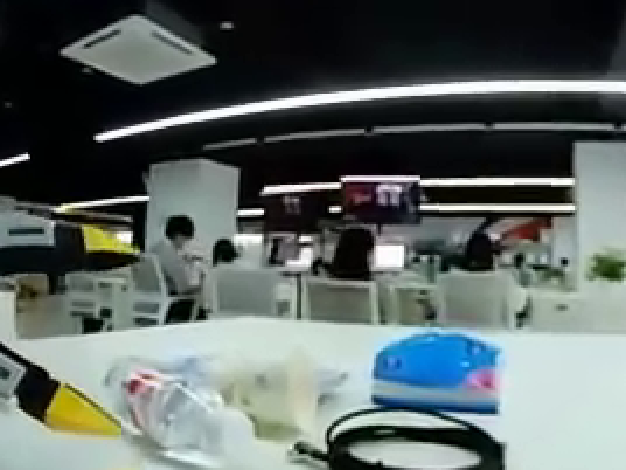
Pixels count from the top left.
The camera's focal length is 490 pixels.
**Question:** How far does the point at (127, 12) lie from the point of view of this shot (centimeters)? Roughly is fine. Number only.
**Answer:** 339

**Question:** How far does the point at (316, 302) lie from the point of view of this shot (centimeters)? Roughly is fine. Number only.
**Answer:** 321

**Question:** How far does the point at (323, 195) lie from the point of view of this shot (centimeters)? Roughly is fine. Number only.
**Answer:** 497

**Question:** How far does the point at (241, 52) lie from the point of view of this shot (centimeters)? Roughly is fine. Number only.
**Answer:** 423

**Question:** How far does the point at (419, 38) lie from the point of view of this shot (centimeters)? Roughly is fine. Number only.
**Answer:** 389

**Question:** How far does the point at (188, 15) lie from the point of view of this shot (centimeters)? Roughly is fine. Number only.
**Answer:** 364

